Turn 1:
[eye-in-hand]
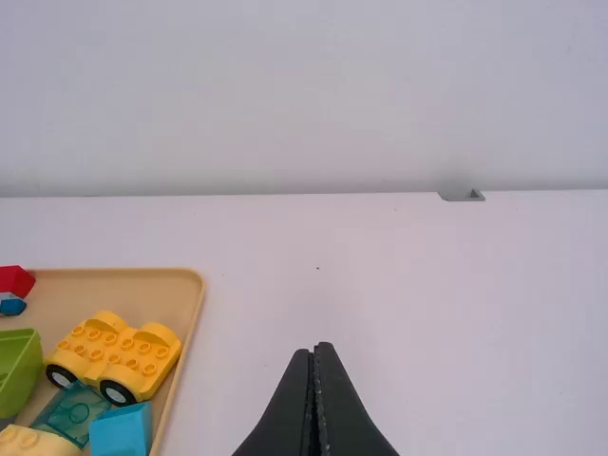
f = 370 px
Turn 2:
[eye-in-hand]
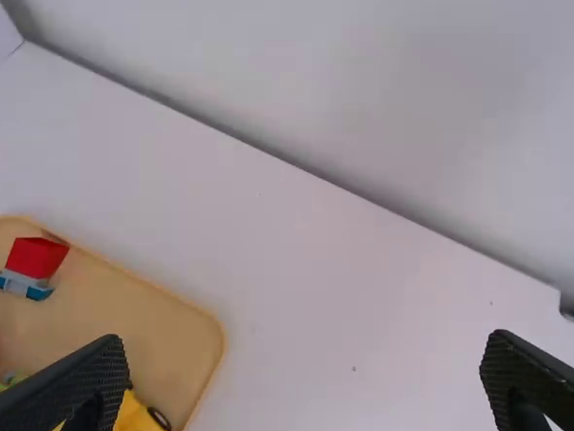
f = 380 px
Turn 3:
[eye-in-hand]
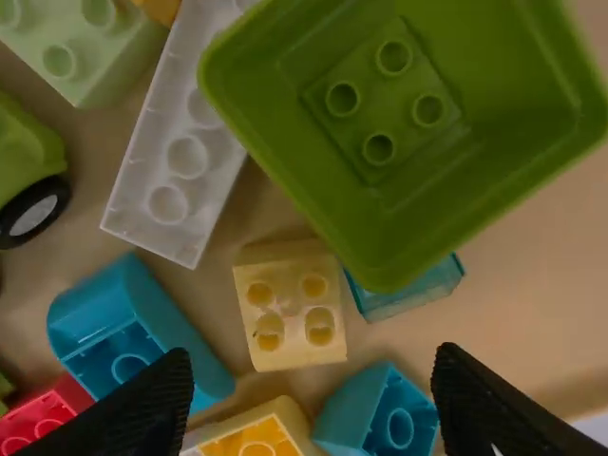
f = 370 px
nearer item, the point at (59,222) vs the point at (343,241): the point at (343,241)
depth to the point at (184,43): 10.2 centimeters
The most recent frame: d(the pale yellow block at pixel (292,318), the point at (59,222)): 8.9 centimeters
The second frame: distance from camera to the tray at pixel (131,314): 36.6 centimeters
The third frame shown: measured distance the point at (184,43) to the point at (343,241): 7.1 centimeters
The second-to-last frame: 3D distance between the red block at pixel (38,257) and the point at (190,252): 13.5 centimeters
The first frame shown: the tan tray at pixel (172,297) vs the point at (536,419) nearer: the point at (536,419)
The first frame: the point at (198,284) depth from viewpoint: 39.0 centimeters
